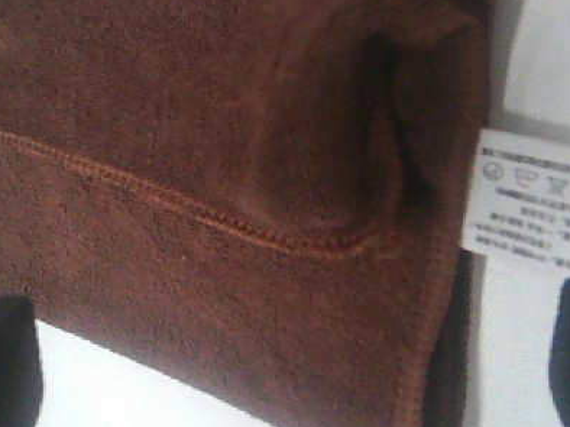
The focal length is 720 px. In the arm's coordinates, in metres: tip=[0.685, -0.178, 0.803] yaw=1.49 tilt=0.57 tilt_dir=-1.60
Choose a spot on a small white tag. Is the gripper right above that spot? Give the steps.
Small white tag: pixel (550, 200)
Where the gripper would land: (417, 209)
Gap right in the picture ≈ 0.028 m
Gap up in the picture ≈ 0.010 m
Picture right, in the arm's axes = (cos(yaw), sin(yaw)) = (cos(1.49), sin(1.49)) = (0.081, 0.997)
Picture up, in the arm's axes = (-sin(yaw), cos(yaw)) = (-0.997, 0.081)
Move = gap right · picture right + gap up · picture up = 0.028 · (0.081, 0.997) + 0.010 · (-0.997, 0.081) = (-0.008, 0.029) m
New position = tip + move = (0.685, -0.178) + (-0.008, 0.029) = (0.677, -0.149) m
Length of the move = √((-0.008)² + 0.029²) = 0.030 m
Lined up (within 0.02 m)? 0.030 ≥ 0.02, so no
